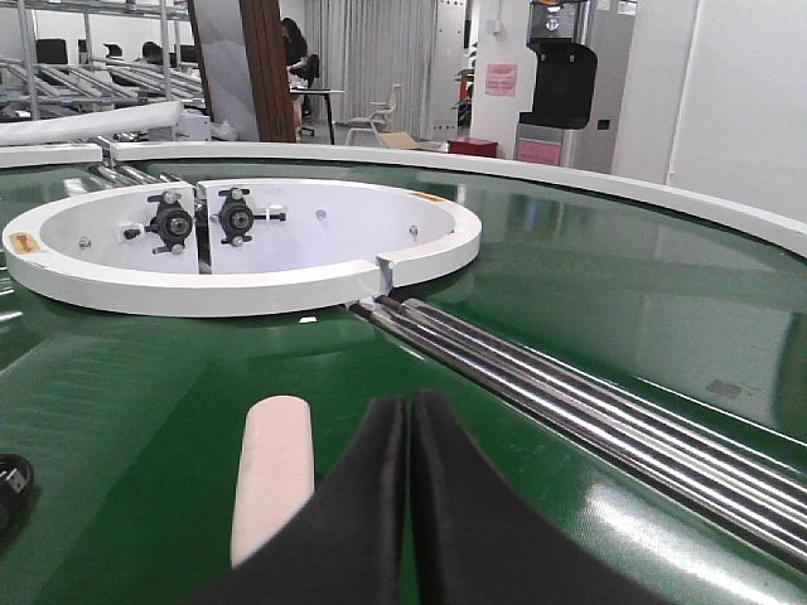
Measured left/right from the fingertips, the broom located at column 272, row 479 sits 65 mm to the left.
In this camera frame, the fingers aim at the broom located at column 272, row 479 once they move down.
